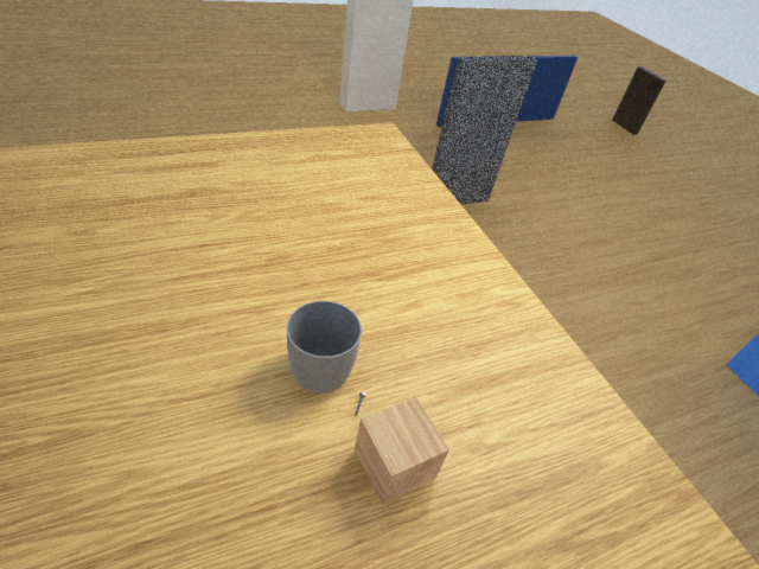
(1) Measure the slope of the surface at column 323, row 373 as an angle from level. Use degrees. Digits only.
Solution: 87
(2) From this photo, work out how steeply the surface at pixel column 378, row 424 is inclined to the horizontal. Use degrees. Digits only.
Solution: 0
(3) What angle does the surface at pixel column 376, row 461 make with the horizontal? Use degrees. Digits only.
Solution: 89
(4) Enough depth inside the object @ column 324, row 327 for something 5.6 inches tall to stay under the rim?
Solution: No.
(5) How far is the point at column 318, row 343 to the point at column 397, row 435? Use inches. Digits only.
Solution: 6.2
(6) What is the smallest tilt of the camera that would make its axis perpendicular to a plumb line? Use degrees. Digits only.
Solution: 44
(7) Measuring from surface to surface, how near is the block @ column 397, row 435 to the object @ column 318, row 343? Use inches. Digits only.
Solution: 2.3
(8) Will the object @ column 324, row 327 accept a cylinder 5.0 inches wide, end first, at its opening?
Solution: No.
